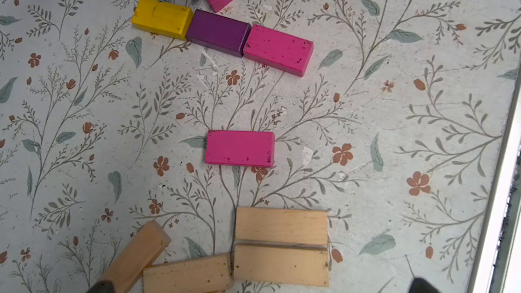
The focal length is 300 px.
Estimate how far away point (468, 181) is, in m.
0.234
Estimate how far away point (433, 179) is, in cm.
23.8
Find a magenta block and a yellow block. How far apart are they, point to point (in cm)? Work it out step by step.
Magenta block: at (242, 148), depth: about 25.7 cm
Yellow block: at (160, 19), depth: about 29.8 cm
Gap across the image: about 14.7 cm
Depth gap = 29.8 - 25.7 = 4.1 cm
Distance = sqrt(gap across the image^2 + depth gap^2) = sqrt(14.7^2 + 4.1^2) = 15.3 cm
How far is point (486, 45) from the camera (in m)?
0.252
